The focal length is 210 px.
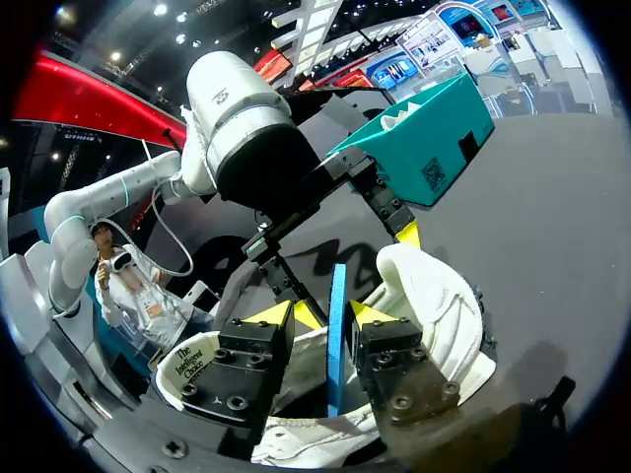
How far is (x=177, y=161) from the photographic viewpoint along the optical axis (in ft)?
1.662

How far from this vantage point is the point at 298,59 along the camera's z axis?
5181 mm

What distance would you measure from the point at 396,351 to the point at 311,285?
323mm

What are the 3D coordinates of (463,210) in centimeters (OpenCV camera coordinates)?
(20.4, -2.4, 24.5)

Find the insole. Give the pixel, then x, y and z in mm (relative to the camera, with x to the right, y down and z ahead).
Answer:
[338,335], at (9, 54, 94)

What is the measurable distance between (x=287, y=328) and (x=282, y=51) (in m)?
7.534

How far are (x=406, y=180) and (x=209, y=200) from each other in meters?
2.564

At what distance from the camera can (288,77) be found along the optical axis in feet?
17.460

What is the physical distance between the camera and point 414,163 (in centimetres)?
28.2

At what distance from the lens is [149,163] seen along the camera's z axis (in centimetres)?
44.1

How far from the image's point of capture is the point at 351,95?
237.2 centimetres

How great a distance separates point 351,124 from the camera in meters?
0.740

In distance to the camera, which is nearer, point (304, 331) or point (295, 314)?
point (295, 314)

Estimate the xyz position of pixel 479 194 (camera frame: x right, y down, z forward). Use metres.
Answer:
(0.234, -0.048, 0.238)

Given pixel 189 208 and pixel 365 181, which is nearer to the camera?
pixel 365 181

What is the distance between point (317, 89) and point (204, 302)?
9.839ft

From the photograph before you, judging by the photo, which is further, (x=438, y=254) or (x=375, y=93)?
(x=375, y=93)

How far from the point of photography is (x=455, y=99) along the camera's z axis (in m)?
0.272
